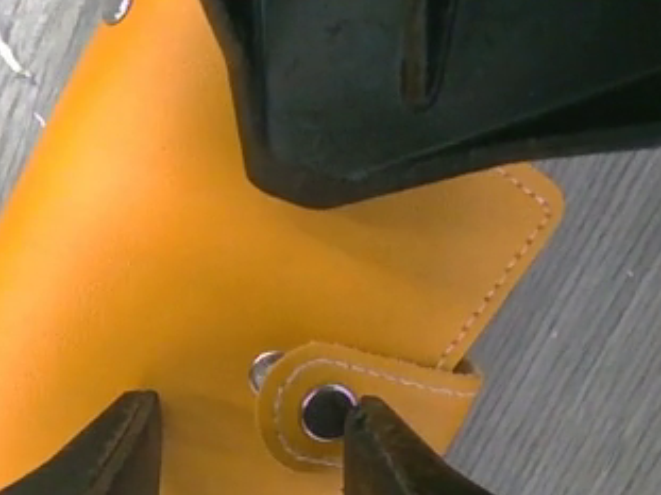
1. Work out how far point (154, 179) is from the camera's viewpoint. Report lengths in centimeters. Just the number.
14
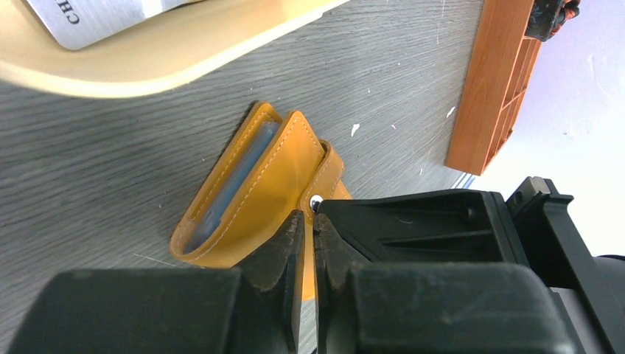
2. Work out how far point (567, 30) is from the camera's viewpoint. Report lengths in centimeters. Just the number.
52
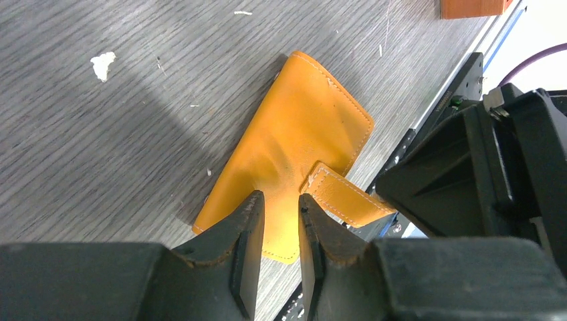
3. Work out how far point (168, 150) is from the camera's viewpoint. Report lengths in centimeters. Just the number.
12
